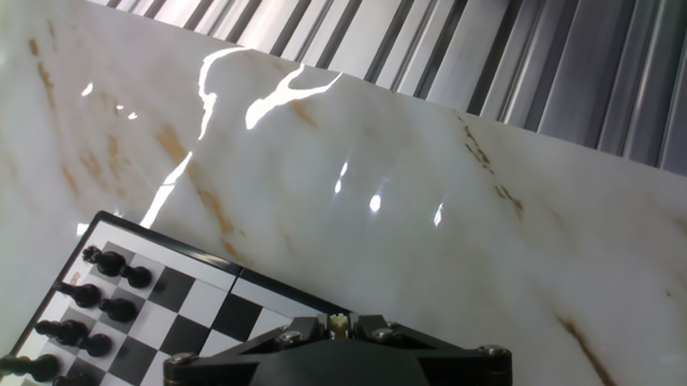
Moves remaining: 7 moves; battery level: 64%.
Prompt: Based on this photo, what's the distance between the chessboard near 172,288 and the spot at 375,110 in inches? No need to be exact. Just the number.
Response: 7

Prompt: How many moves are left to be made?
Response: There are 7 moves remaining.

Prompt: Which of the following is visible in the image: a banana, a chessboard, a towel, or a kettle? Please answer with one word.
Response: Chessboard

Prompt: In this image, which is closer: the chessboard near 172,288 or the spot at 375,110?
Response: chessboard near 172,288

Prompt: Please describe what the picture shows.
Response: The picture shows a black-and-white chessboard with black pieces on a glossy marbled surface, with a ridged grey panel along the top and part of a dark gripper at the bottom.

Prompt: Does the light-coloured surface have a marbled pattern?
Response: Yes, it does.

